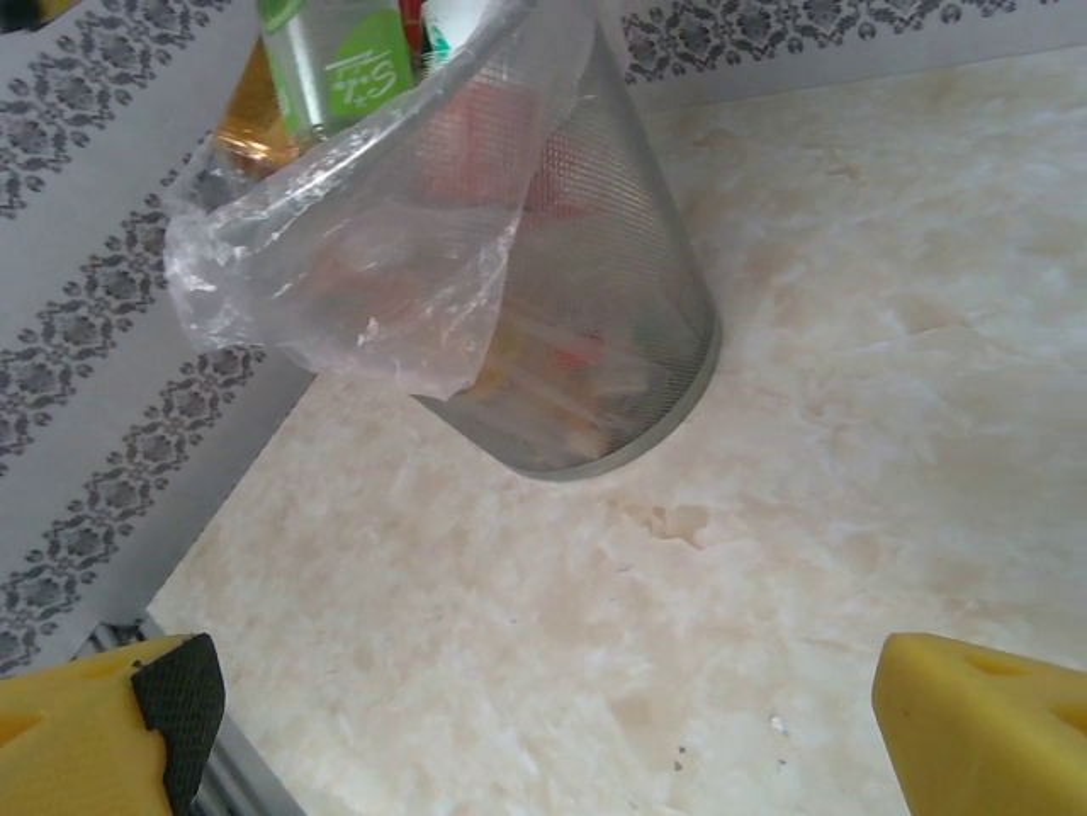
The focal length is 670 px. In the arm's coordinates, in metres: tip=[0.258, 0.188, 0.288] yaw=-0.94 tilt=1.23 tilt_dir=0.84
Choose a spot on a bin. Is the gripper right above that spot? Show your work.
Bin: pixel (595, 325)
Where the gripper would land: below the image
Gap right in the image ~ -0.055 m
Gap up in the image ~ 0.256 m
Image right, in the arm's axes = (cos(yaw), sin(yaw)) = (cos(-0.94), sin(-0.94)) = (0.590, -0.808)
Image up, in the arm's axes = (-sin(yaw), cos(yaw)) = (0.808, 0.590)
Move = gap right * image right + gap up * image up = -0.055 * (0.590, -0.808) + 0.256 * (0.808, 0.590) = (0.174, 0.195) m
Target = tip + move = (0.258, 0.188) + (0.174, 0.195) = (0.432, 0.383) m
Distance to move = sqrt(0.174**2 + 0.195**2) = 0.261 m
Lined up (within 0.02 m)? 0.261 >= 0.02, so no
